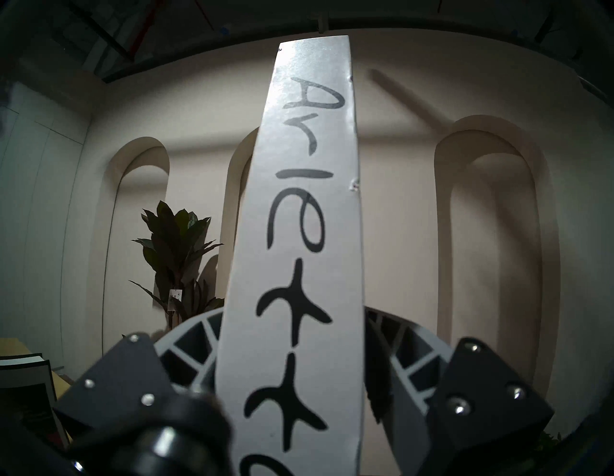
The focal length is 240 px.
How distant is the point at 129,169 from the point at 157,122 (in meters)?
0.572

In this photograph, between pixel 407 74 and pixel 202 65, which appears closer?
pixel 407 74

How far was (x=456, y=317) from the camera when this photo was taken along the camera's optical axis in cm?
131.4

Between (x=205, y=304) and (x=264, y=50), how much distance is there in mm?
1908

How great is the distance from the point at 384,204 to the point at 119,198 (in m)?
2.235

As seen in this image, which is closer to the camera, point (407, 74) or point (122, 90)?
point (407, 74)

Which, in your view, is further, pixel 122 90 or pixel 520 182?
pixel 122 90

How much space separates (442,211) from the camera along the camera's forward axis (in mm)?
1421

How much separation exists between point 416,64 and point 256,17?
2947 mm

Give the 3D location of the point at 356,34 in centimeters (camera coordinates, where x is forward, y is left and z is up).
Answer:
(151.3, -38.7, 152.4)

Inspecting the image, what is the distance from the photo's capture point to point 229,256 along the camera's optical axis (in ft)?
5.228

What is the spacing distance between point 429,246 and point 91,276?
255.0 cm

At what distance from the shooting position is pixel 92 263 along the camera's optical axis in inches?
68.03

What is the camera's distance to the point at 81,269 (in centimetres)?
168.9

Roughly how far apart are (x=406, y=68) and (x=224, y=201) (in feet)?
4.971

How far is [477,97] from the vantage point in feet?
4.203

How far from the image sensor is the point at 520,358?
118.1 cm

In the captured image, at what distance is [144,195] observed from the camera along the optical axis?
187.4cm

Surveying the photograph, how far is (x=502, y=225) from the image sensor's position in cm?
133.0

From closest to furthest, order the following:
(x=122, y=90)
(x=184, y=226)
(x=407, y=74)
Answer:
(x=184, y=226), (x=407, y=74), (x=122, y=90)

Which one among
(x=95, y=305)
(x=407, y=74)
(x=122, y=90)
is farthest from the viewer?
(x=122, y=90)

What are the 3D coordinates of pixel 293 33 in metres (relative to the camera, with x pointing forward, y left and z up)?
(1.653, 0.087, 1.653)

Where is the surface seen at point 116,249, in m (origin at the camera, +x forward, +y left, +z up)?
(1.858, 1.645, -0.087)
